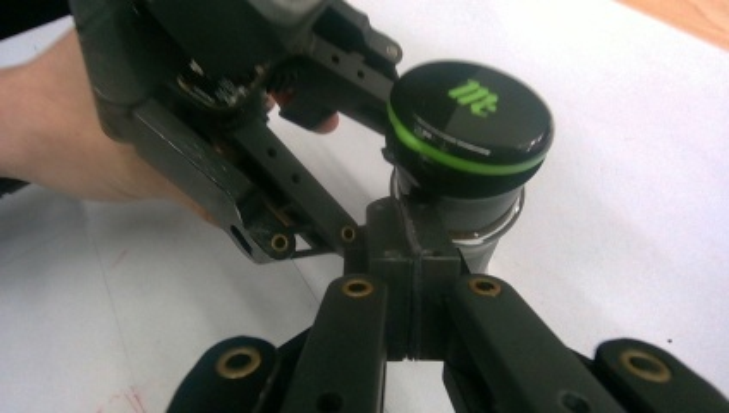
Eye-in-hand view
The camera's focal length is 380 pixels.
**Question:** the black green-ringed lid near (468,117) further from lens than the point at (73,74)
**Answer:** nope

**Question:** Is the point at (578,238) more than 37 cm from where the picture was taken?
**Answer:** nope

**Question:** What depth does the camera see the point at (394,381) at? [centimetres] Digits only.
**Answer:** 16.2

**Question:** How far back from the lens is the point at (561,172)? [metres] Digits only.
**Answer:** 0.206

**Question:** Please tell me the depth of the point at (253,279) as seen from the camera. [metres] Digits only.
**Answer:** 0.194

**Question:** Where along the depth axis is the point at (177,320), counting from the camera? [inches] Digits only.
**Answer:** 7.3

